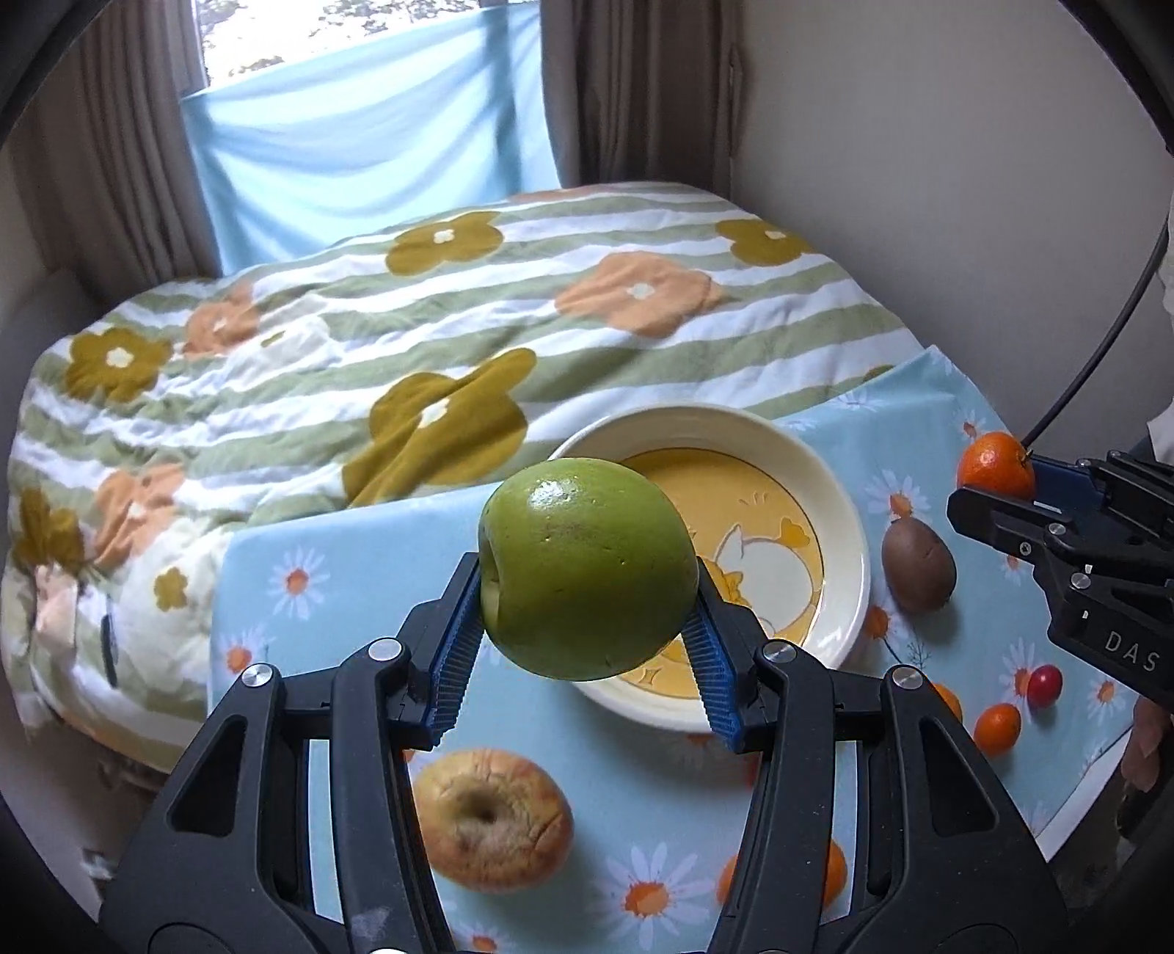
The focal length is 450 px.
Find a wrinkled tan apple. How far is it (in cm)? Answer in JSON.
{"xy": [495, 820], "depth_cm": 13.2}
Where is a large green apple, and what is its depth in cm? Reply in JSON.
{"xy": [588, 564], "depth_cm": 9.2}
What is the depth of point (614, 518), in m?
0.098
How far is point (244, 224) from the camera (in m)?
0.991
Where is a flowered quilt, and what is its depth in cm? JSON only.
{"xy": [417, 359], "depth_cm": 67.3}
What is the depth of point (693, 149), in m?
1.177
